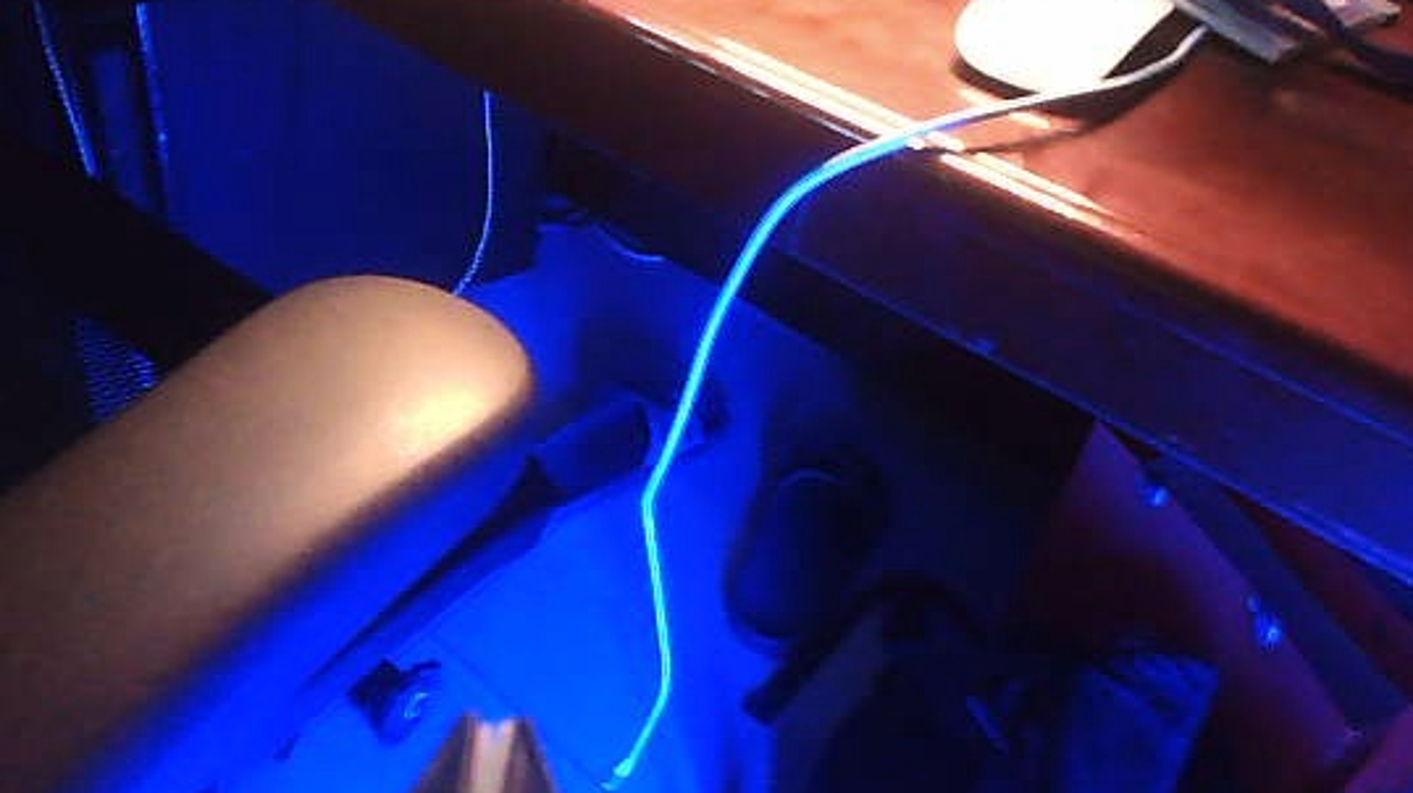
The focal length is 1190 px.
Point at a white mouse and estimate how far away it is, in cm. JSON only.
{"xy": [1051, 24], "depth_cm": 45.6}
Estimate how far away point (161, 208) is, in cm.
121.0
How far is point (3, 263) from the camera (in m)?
0.719
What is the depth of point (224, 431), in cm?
33.1
